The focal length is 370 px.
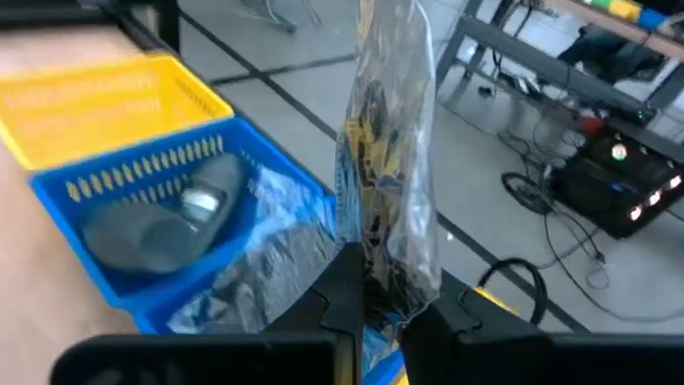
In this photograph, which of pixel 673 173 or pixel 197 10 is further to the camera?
pixel 197 10

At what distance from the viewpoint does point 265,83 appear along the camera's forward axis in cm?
216.2

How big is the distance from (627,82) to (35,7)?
268.4 cm

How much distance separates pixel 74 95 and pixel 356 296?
0.35 m

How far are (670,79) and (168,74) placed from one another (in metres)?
2.38

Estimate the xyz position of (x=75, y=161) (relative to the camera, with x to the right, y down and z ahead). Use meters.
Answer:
(-0.171, -0.020, 0.232)

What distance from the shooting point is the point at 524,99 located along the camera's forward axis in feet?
8.00

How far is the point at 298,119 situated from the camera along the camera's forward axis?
6.494ft

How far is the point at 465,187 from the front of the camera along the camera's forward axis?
1926mm

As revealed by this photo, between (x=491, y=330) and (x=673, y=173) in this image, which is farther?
(x=673, y=173)

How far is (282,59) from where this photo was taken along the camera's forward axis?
2436 mm

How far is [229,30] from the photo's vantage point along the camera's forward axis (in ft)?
8.33

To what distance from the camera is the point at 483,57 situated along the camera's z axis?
9.149 feet

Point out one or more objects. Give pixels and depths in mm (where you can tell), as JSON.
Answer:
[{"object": "clear crinkled plastic packet", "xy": [392, 158]}, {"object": "blue bin", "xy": [144, 193], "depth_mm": 280}, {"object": "empty yellow bin", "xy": [98, 101], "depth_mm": 328}]

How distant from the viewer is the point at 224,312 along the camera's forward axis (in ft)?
0.64

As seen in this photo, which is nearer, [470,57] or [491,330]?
[491,330]

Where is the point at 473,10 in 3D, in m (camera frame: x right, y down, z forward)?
(0.831, -1.149, 2.325)

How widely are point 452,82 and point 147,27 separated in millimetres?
2758
